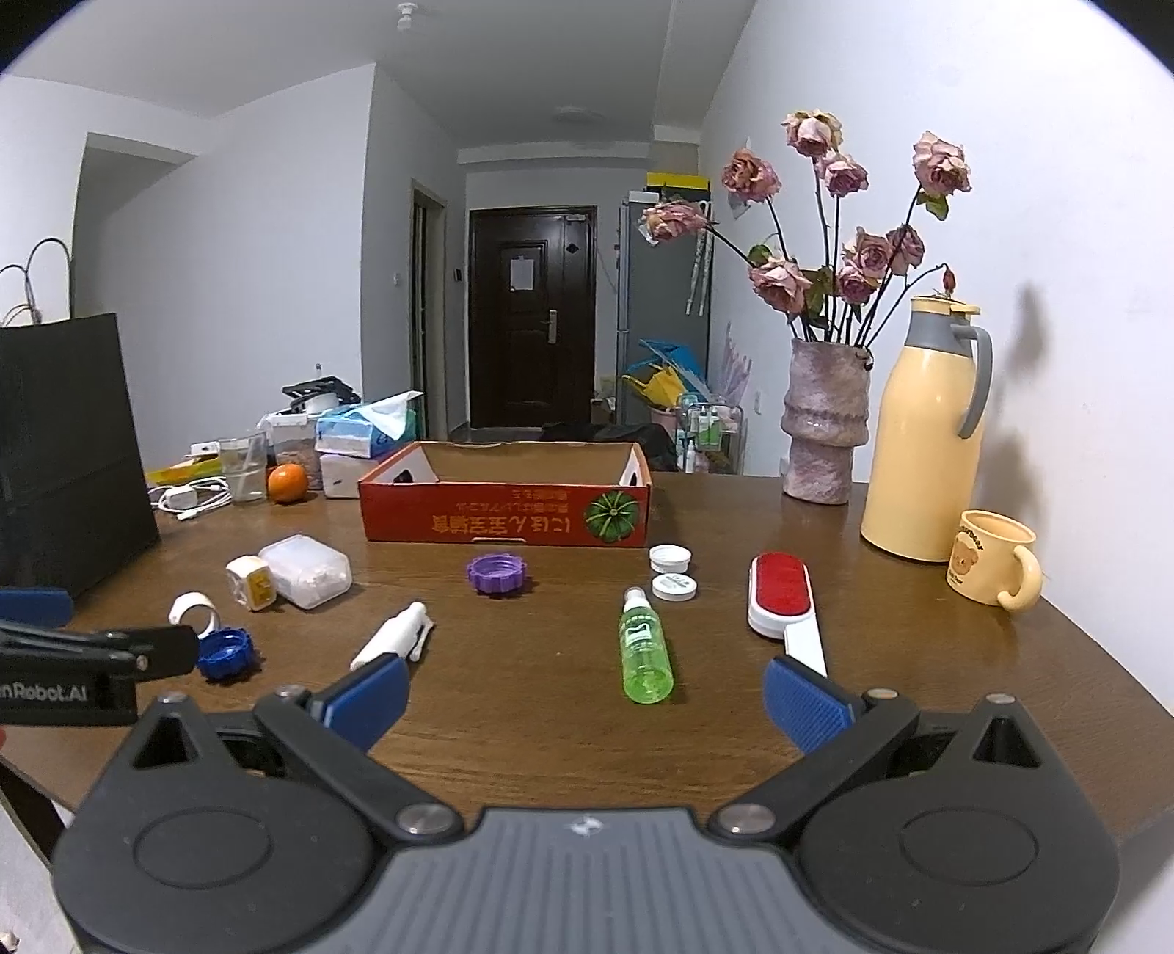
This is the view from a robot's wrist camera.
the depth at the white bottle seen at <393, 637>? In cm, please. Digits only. 37.5
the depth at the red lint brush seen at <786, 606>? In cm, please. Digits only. 42.2
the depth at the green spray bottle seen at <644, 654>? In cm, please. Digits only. 35.6
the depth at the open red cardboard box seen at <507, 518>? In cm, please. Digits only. 59.0
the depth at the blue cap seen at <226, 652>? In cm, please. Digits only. 34.5
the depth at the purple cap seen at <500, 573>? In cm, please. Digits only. 49.6
